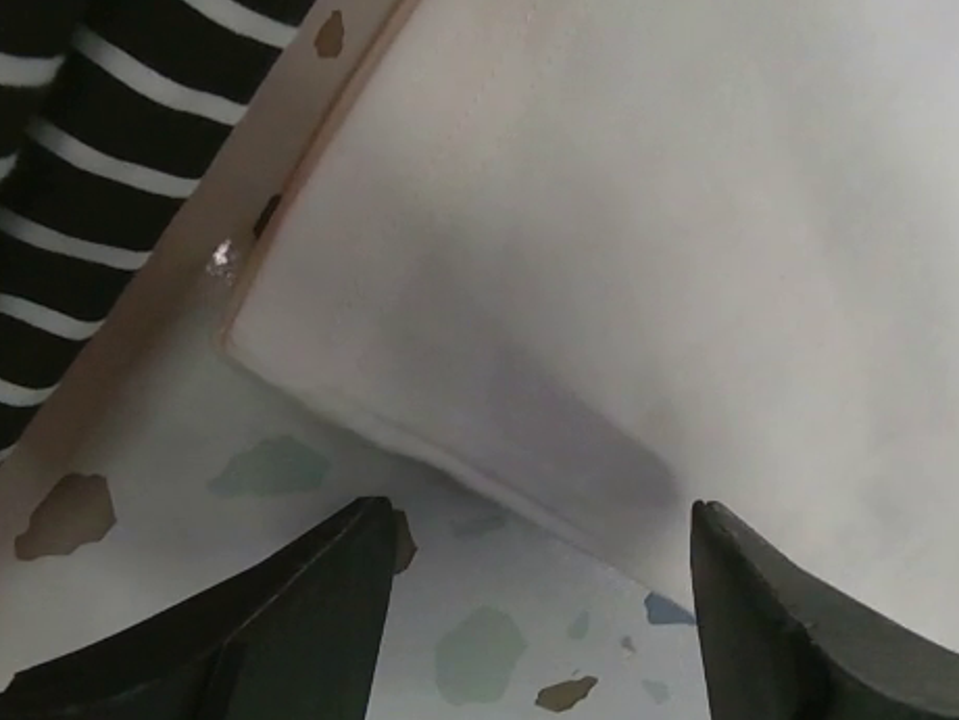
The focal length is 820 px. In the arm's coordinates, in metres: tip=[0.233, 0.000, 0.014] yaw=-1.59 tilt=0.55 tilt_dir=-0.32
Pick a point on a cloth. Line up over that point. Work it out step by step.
Cloth: at (96, 28)
Where the gripper would land: (533, 498)
Error right in the picture ≈ -0.048 m
Error up in the picture ≈ 0.077 m
Picture right, in the arm's axes = (cos(yaw), sin(yaw)) = (cos(-1.59), sin(-1.59)) = (-0.019, -1.000)
Picture up, in the arm's axes = (-sin(yaw), cos(yaw)) = (1.000, -0.019)
Move = error right × picture right + error up × picture up = -0.048 × (-0.019, -1.000) + 0.077 × (1.000, -0.019) = (0.078, 0.047) m
New position = tip + move = (0.233, 0.000) + (0.078, 0.047) = (0.311, 0.047) m
Distance to move = √(0.078² + 0.047²) = 0.091 m
Already lined up (within 0.02 m)? 0.091 ≥ 0.02, so no
